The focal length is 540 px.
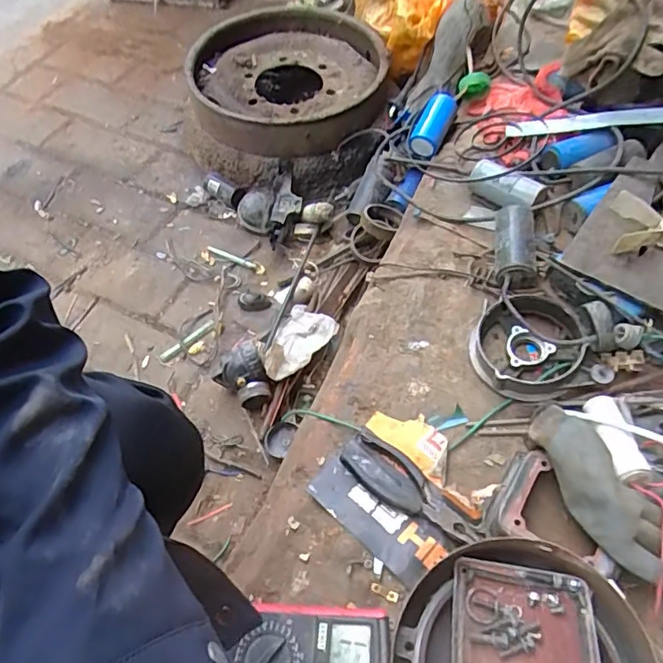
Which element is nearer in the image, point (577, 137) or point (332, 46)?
point (577, 137)

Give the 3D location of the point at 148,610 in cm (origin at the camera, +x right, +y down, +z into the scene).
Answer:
(-7.5, 11.4, 22.3)

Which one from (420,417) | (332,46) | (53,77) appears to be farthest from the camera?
(53,77)

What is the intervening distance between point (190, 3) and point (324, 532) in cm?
173.4

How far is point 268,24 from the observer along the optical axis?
1.360 metres

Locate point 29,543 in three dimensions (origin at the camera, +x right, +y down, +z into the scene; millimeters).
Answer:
(-121, 85, 219)

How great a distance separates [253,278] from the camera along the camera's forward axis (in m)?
0.991

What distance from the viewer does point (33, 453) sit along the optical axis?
0.247 metres

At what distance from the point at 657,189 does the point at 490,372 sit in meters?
0.351

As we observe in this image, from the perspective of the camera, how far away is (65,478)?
238 millimetres

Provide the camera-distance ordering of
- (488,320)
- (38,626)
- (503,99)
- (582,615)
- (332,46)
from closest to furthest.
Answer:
(38,626) → (582,615) → (488,320) → (503,99) → (332,46)

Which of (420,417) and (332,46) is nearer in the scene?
(420,417)

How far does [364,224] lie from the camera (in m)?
0.945

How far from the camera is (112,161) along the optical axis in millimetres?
1217

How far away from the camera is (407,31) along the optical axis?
44.99 inches

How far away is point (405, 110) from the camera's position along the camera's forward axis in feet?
3.574

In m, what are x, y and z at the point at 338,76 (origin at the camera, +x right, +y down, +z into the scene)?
(0.015, -0.559, 1.180)

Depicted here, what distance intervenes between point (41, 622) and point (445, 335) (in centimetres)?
56.2

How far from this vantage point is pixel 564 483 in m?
0.519

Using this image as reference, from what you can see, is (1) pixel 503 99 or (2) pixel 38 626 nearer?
(2) pixel 38 626

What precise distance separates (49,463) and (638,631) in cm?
44.0

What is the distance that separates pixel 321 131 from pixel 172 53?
70.7cm

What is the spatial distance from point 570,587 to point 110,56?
1735mm
